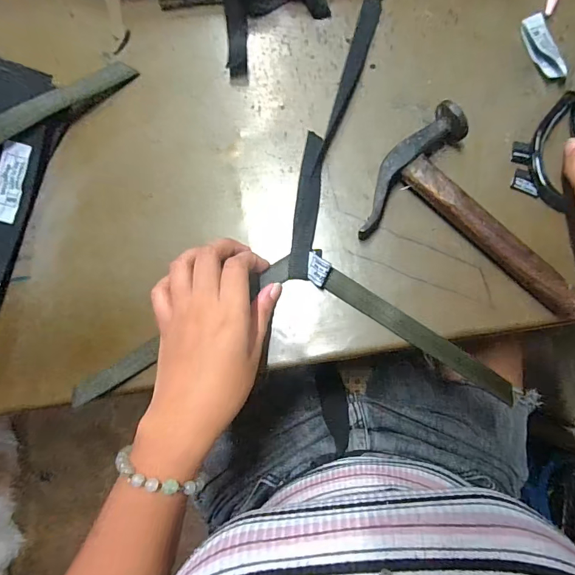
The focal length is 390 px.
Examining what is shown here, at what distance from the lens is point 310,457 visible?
42.2cm

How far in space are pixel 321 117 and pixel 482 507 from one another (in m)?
0.310

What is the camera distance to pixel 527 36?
32.6cm

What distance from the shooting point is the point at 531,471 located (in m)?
0.643

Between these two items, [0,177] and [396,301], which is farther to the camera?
[0,177]

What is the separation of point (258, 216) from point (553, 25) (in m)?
0.309

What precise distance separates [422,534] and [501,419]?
29.3cm

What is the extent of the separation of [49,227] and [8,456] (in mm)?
1010

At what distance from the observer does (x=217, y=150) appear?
345 millimetres

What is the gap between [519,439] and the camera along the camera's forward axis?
1.437ft

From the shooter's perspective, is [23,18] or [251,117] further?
[23,18]

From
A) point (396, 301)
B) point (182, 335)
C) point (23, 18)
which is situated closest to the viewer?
point (182, 335)

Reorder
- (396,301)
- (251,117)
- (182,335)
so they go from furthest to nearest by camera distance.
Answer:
(251,117) > (396,301) > (182,335)

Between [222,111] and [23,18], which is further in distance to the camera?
[23,18]

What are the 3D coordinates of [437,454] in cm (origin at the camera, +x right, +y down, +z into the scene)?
(16.2, 18.0, 39.7)

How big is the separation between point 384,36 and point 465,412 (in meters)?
0.385

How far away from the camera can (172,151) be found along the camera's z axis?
348 millimetres

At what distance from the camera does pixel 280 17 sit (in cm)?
35.7

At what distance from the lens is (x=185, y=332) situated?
27.2 centimetres

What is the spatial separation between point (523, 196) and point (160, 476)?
345 mm

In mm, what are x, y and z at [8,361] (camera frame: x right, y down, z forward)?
(-219, 60, 337)

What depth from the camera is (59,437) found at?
1102 millimetres

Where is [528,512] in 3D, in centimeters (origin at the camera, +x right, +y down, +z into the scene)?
(13.9, 12.9, 20.4)
